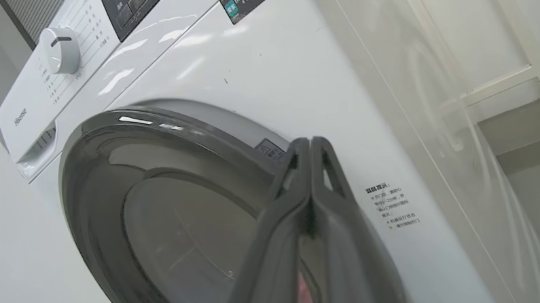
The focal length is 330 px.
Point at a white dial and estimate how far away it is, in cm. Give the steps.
Location: (60, 51)
Edges: (57, 26), (59, 74)
Size in pixels = √((59 − 57)² + (74 − 26)²) = 48 px
Physical size ≈ 5.9 cm
Distance = focal length × physical size / size in pixels = 330 × 5.9 / 48 = 40.6 cm
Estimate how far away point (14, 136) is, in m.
0.54
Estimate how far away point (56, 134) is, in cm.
47.6
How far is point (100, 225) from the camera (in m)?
0.46
